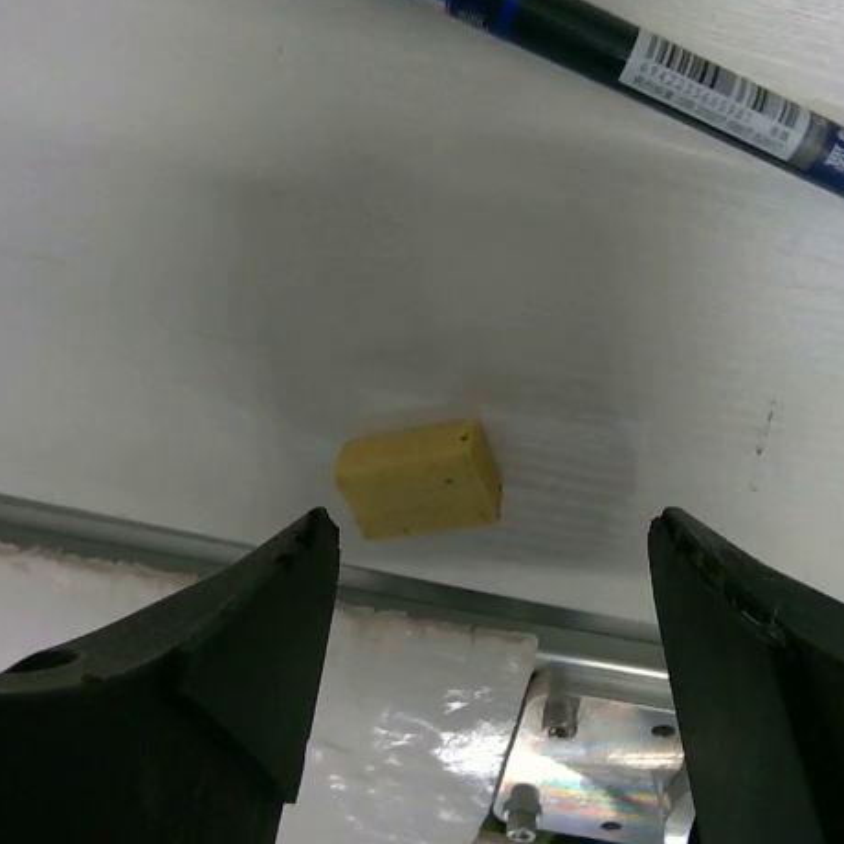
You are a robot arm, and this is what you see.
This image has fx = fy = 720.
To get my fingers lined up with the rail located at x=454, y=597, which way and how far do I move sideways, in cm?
For the rail located at x=454, y=597: 1.1 cm left.
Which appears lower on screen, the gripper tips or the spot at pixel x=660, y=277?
The gripper tips are lower in the shot.
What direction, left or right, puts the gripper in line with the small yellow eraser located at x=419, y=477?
Left, no doubt.
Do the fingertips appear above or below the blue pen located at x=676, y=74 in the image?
The fingertips appear below the blue pen located at x=676, y=74 in the image.
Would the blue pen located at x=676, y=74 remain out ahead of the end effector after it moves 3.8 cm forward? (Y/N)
N.
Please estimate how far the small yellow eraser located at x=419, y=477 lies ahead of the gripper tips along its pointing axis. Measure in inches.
0.5 in ahead.
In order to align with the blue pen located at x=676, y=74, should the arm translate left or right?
I'd say right.
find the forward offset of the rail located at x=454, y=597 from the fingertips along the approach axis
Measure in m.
Close to 0.011 m.
